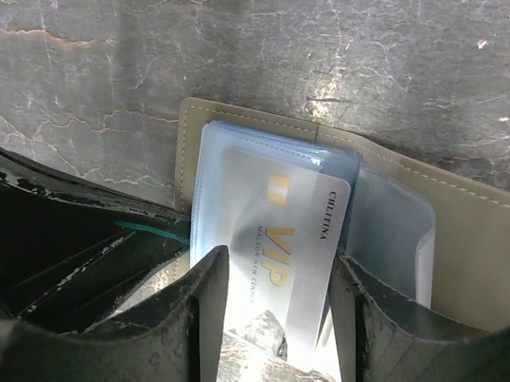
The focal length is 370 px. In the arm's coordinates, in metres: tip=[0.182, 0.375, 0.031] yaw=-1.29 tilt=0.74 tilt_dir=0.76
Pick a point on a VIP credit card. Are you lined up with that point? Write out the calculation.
VIP credit card: at (274, 235)
Going straight down, the gripper lands at: (276, 256)
Error right in the image ~ 0.000 m
Error up in the image ~ 0.009 m
Image right, in the arm's axes = (cos(yaw), sin(yaw)) = (cos(-1.29), sin(-1.29)) = (0.277, -0.961)
Image up, in the arm's axes = (-sin(yaw), cos(yaw)) = (0.961, 0.277)
Move = error right * image right + error up * image up = 0.000 * (0.277, -0.961) + 0.009 * (0.961, 0.277) = (0.009, 0.002) m
Goal = tip + move = (0.182, 0.375) + (0.009, 0.002) = (0.191, 0.377) m
Distance to move = sqrt(0.009**2 + 0.002**2) = 0.009 m
Lined up (within 0.02 m)? 0.009 < 0.02, so yes
